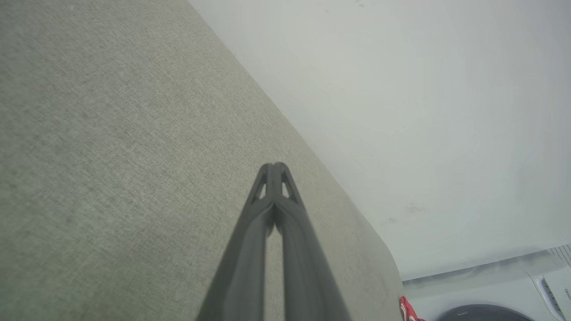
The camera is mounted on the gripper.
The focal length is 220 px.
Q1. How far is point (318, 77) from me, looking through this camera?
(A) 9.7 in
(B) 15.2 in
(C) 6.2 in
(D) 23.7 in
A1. D

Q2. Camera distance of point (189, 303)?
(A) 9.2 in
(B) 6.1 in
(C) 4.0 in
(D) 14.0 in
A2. B

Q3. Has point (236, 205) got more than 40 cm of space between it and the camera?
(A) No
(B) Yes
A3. A

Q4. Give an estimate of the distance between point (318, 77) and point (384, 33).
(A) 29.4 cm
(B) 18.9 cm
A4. B

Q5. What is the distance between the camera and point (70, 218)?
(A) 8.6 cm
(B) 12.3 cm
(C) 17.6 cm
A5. B

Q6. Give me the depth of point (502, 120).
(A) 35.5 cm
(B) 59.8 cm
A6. B

